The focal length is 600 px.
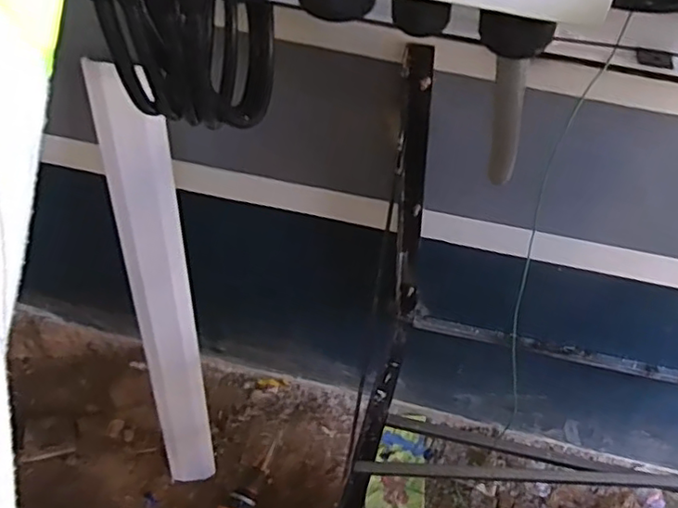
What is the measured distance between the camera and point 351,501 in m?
0.998

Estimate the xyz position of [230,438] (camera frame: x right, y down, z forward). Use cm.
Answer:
(-25.8, 46.9, 152.5)

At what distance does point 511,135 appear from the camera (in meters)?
0.506

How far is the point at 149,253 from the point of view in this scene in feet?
3.650

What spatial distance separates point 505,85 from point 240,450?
1268mm

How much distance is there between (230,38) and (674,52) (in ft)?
1.674

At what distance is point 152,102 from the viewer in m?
0.667

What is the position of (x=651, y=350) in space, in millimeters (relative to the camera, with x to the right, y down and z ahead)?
(642, 199, 1120)

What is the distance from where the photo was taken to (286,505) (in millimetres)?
1407

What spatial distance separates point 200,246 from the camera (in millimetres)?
1472

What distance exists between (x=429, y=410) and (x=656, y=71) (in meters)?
1.094

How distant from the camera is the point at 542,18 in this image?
387mm

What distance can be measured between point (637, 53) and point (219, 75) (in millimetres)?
489

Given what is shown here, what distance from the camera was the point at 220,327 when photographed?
1.534m

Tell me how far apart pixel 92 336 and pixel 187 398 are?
54.2cm

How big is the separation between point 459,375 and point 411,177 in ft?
2.121

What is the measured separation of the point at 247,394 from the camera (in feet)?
5.184

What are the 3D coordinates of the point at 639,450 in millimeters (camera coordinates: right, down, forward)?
(752, 491, 1353)
